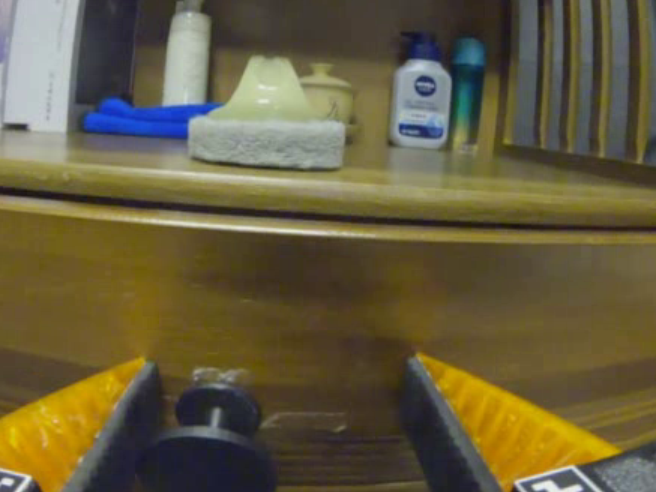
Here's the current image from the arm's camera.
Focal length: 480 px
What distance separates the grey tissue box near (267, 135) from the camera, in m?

Approx. 0.195 m

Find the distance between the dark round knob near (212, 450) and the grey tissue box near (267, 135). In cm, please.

Approx. 14.1 cm

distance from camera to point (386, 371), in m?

Approx. 0.161 m

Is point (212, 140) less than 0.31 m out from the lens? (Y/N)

Y

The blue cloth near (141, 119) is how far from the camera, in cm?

Approx. 34.3 cm

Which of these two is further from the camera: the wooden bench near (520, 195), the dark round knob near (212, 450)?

The wooden bench

